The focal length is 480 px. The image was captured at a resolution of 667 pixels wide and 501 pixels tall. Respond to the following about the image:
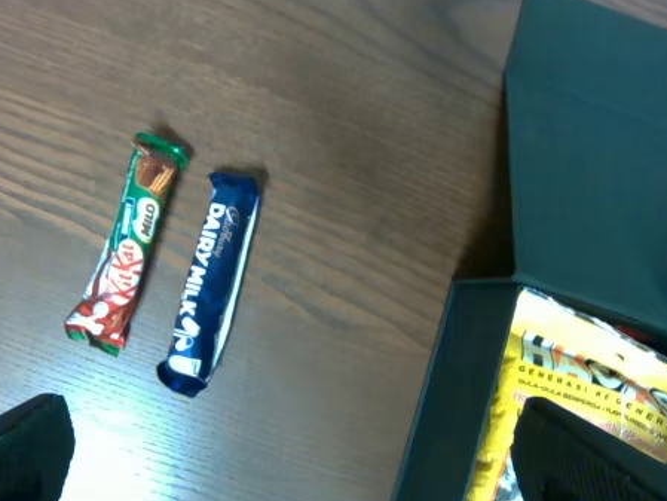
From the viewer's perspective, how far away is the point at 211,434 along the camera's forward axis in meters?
0.316

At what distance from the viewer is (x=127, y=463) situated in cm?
30.4

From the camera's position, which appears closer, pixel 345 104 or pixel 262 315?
pixel 262 315

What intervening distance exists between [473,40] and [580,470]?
1.169 feet

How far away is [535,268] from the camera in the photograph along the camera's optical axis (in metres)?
0.280

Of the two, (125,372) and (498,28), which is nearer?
(125,372)

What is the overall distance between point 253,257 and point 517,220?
16.8 cm

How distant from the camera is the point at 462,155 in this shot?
0.363m

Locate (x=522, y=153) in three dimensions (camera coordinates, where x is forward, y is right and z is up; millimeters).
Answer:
(327, 122, 63)

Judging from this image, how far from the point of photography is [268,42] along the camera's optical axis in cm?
34.1

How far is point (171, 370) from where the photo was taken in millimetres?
292

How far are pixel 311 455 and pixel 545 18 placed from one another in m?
0.367

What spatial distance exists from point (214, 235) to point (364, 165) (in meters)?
0.120

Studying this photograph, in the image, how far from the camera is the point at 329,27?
351 mm

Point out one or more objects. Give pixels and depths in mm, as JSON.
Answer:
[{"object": "blue Dairy Milk bar", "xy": [207, 280], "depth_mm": 297}, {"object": "red KitKat bar", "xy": [127, 243], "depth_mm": 288}]

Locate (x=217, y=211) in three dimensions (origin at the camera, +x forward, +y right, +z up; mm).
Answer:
(301, -74, 24)

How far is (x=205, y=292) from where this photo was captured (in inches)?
11.67

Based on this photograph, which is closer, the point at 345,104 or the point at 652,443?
the point at 652,443
